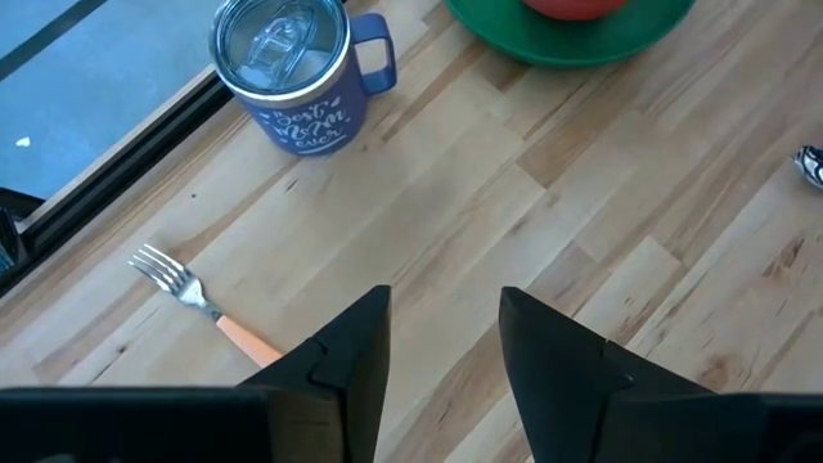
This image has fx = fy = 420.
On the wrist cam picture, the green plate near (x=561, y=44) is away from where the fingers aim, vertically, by 9 cm up.
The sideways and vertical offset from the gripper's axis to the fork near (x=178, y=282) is 22 cm left and 11 cm down.
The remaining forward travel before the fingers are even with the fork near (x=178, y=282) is 23 cm.
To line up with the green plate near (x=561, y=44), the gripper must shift right.
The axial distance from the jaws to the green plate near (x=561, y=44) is 34 cm.
